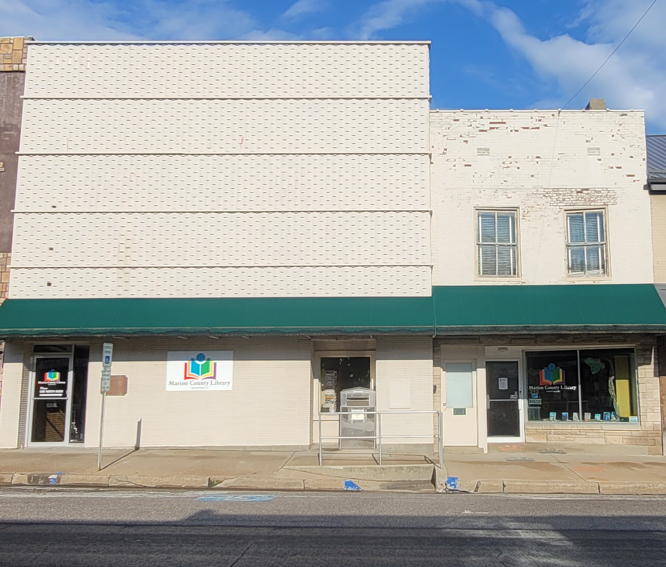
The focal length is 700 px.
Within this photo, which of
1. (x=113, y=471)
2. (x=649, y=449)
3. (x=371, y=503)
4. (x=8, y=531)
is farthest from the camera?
(x=649, y=449)

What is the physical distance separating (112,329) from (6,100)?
6.30 metres

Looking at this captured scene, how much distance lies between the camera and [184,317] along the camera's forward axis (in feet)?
48.0

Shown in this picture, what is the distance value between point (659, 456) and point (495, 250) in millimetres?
5571

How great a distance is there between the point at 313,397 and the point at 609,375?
21.9ft

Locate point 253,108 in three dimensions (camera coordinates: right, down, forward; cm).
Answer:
(-182, -399, 1584)

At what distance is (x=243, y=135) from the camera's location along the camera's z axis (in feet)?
51.6

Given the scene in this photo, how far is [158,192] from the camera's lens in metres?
15.6

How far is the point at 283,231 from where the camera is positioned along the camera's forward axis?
15403 millimetres

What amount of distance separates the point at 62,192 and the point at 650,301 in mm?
13102

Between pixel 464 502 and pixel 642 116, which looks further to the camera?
pixel 642 116

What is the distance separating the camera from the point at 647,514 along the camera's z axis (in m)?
9.38

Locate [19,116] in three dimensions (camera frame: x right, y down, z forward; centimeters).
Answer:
(-726, -386, 1616)

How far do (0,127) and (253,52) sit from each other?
6.09m

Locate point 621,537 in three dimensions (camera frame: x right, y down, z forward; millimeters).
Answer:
(3292, 2895, 7933)

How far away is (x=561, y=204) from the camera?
15.7 meters

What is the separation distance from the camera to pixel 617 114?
1582 centimetres

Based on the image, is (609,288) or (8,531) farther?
(609,288)

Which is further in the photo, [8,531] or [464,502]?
[464,502]

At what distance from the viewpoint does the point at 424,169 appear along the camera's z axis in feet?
50.7

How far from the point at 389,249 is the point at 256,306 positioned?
3.15 metres

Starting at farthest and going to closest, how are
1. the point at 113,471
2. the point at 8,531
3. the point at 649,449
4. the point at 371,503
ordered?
1. the point at 649,449
2. the point at 113,471
3. the point at 371,503
4. the point at 8,531

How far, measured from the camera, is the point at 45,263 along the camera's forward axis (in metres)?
15.5
